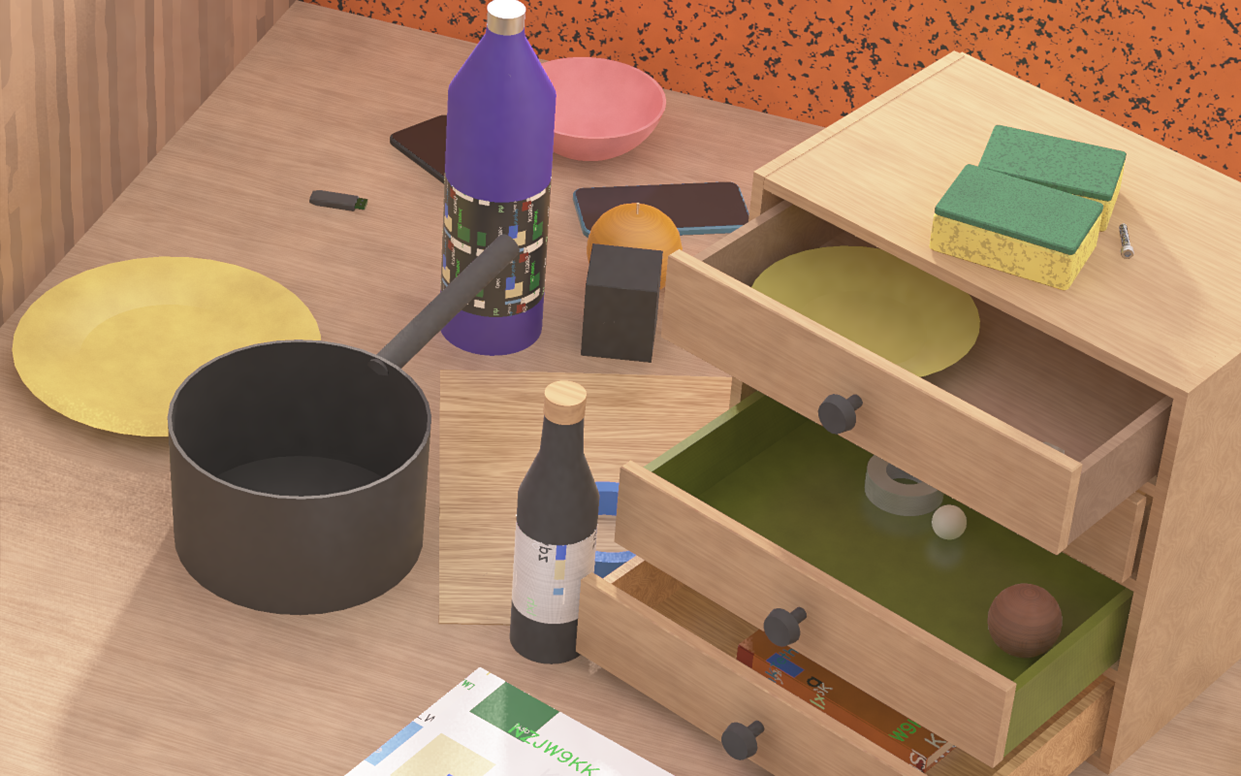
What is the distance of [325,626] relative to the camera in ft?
8.135

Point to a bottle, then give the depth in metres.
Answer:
(498, 183), 2.667 metres

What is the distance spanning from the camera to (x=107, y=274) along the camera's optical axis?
9.200 ft

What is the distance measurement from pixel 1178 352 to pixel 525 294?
691 millimetres

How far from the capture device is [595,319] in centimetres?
275.4

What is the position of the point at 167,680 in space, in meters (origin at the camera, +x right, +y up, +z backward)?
(-0.334, -0.215, -2.419)

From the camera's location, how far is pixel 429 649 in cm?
246.6

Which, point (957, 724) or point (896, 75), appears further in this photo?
point (896, 75)

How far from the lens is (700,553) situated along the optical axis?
2367 mm

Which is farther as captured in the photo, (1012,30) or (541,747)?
(1012,30)

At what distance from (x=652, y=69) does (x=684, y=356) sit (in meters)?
0.439

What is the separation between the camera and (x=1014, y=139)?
93.51 inches

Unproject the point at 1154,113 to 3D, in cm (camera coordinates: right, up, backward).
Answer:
(48.3, 24.9, -297.0)

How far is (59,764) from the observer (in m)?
2.341

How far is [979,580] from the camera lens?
2.417 meters

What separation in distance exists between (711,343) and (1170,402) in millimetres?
324

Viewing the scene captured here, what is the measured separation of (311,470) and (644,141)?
59.0 centimetres

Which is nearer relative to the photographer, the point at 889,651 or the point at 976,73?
the point at 889,651
